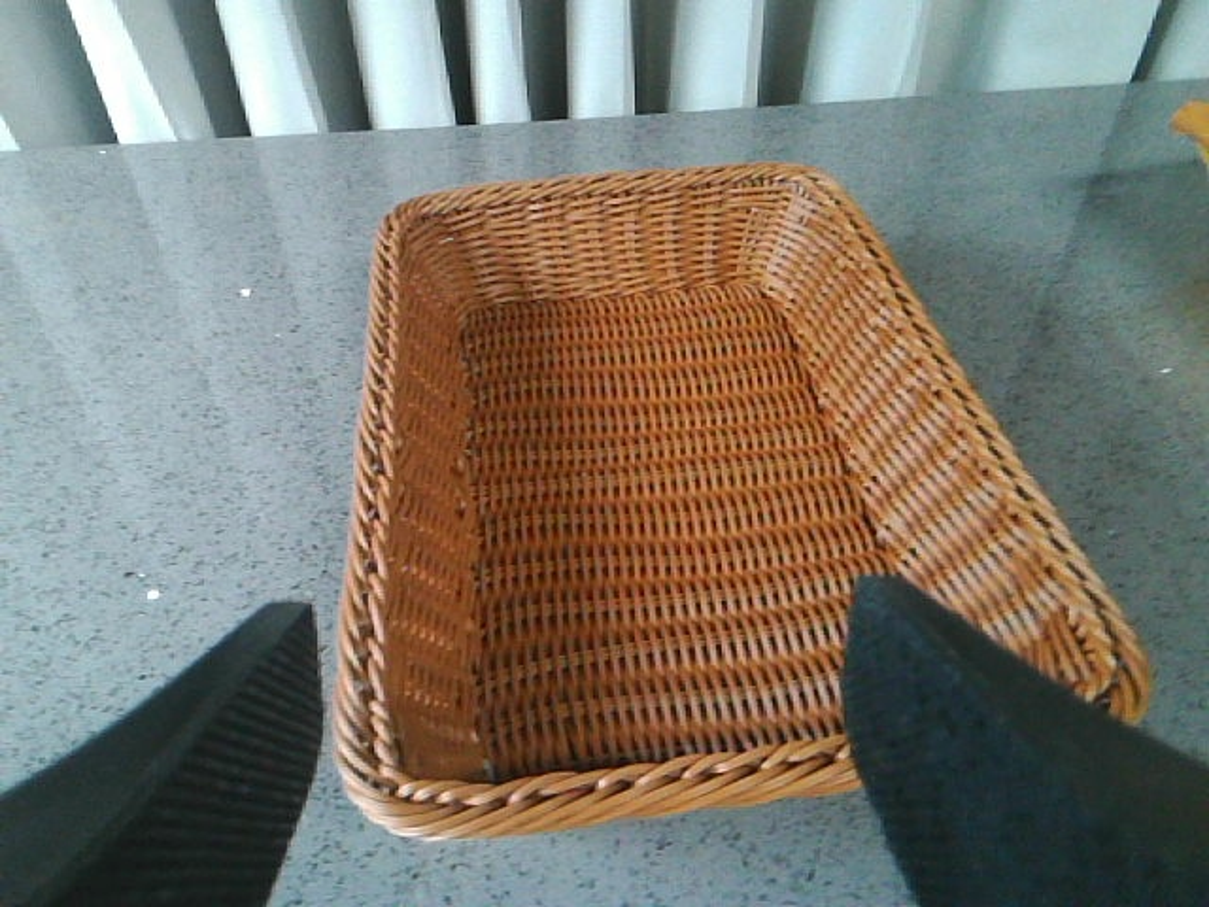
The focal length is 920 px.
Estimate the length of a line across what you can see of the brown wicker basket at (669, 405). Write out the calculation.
Physical size ≈ 24.0 cm
Edges: (351, 530), (1007, 443)
Apparent size = √((1007 - 351)² + (530 - 443)²) = 662 px
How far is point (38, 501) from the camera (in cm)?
41.9
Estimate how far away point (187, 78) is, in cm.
66.0
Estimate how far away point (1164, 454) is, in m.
0.434
